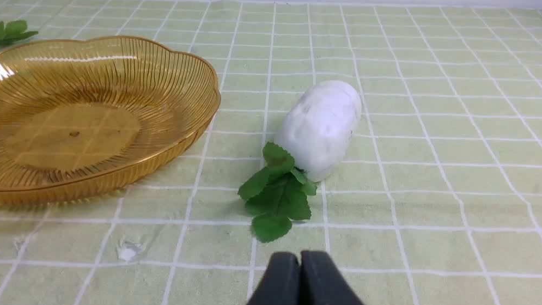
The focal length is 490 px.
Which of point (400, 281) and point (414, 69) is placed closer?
point (400, 281)

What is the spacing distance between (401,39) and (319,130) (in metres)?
0.32

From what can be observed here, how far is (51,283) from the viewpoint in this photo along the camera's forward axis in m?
0.29

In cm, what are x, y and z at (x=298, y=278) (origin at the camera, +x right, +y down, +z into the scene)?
(0.6, 2.6, 9.9)

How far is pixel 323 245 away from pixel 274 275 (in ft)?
0.74

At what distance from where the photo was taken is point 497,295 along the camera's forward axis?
288 mm

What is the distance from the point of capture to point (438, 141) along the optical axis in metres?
0.42

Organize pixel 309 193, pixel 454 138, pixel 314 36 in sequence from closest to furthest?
1. pixel 309 193
2. pixel 454 138
3. pixel 314 36

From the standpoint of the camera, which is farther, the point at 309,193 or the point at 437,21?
the point at 437,21

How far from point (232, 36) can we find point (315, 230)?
14.15 inches

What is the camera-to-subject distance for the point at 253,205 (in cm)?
34.7

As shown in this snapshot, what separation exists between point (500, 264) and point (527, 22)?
1.597 feet

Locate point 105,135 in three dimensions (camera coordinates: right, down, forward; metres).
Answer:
(-0.141, -0.014, 0.427)

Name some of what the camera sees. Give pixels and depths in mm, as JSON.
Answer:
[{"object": "stubby white foam radish", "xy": [321, 126], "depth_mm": 354}]

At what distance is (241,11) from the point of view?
2.289ft

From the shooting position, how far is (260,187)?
12.87 inches

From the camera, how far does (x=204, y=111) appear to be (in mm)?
411

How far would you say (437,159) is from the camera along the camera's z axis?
402 mm
